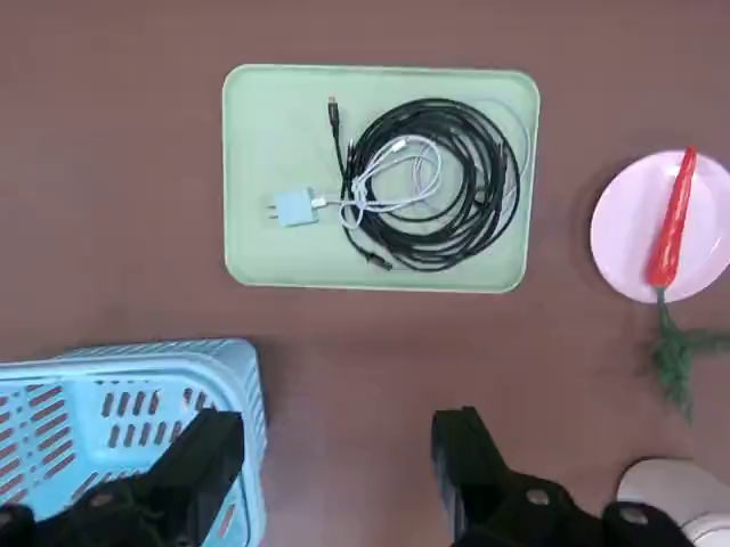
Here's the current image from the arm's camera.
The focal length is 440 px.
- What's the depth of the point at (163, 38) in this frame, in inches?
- 20.6 in
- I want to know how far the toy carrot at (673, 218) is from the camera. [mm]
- 528 mm
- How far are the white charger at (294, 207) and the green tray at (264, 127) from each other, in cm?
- 10.5 cm
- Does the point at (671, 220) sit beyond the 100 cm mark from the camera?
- no
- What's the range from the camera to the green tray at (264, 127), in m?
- 0.538 m
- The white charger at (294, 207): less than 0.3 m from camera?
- no
